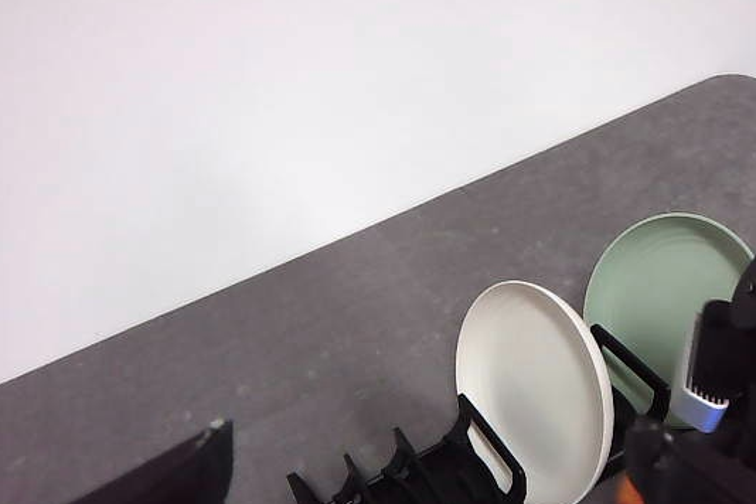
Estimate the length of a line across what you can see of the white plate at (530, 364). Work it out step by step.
Physical size ~ 19.3 cm
Edge pixels: (483, 293), (594, 482)
Size in the image = sqrt((594 - 483)**2 + (482 - 293)**2) = 219 px
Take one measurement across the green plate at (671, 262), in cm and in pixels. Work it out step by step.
Physical size ~ 14.0 cm
Edge pixels: (622, 340), (705, 219)
Size in the image = sqrt((705 - 622)**2 + (340 - 219)**2) = 147 px
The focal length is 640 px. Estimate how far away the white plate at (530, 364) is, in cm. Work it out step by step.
Distance = focal length * physical size / size in the image = 640 * 19.3 / 219 = 56.4 cm
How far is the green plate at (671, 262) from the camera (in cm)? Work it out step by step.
Distance = focal length * physical size / size in the image = 640 * 14.0 / 147 = 61.0 cm
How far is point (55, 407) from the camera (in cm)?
76.7
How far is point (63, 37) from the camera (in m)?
0.636
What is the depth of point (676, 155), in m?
0.967
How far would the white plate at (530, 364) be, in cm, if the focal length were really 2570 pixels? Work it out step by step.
Distance = focal length * physical size / size in the image = 2570 * 19.3 / 219 = 226.5 cm
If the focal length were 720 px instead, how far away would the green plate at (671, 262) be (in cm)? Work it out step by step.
Distance = focal length * physical size / size in the image = 720 * 14.0 / 147 = 68.6 cm
